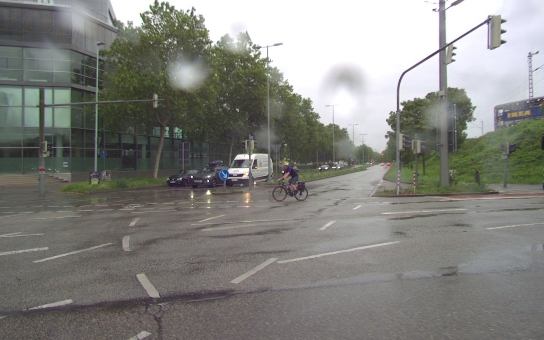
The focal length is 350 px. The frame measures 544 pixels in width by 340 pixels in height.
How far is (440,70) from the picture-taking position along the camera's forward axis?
2045 centimetres

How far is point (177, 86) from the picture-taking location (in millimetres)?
28089

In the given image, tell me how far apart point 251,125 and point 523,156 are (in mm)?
30422

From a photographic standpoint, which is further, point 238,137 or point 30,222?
point 238,137

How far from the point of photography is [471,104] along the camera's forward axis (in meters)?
54.5

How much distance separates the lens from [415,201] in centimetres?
1560

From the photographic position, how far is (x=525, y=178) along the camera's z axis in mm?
28681

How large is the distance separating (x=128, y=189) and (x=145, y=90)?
359 inches

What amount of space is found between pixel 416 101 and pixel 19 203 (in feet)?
117

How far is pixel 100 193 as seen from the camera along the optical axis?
23.4 meters

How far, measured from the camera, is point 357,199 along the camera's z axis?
55.3ft

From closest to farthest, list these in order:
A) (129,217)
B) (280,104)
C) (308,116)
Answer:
1. (129,217)
2. (280,104)
3. (308,116)

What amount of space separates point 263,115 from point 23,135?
25.1 meters

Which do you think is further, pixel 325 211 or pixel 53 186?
pixel 53 186

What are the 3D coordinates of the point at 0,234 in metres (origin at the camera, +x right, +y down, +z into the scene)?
(-6.37, 1.48, 8.10)

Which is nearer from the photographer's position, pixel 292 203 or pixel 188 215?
pixel 188 215

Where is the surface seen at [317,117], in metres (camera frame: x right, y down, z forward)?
(9.39, -10.63, 74.02)

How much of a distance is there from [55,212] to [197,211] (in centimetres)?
556

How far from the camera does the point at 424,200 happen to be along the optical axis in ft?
52.3

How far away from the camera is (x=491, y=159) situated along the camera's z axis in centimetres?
3588

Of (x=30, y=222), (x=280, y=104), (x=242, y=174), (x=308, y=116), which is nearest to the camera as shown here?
(x=30, y=222)

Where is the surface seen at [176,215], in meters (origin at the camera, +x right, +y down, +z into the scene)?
(-3.07, 1.42, 11.29)

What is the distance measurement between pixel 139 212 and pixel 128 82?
16252mm
